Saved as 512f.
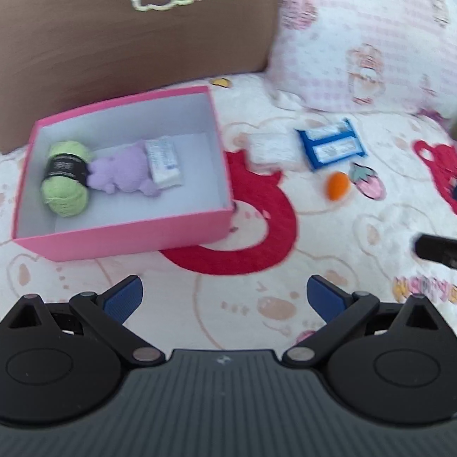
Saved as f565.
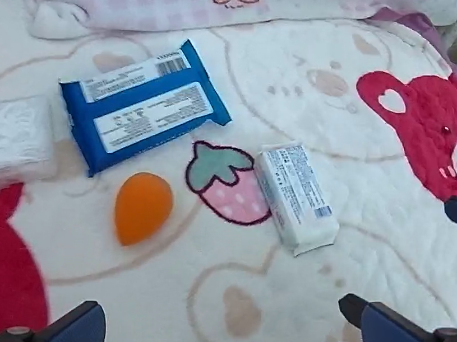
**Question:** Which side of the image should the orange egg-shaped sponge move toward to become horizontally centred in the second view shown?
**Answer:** Right.

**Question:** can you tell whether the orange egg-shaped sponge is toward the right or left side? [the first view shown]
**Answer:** Right.

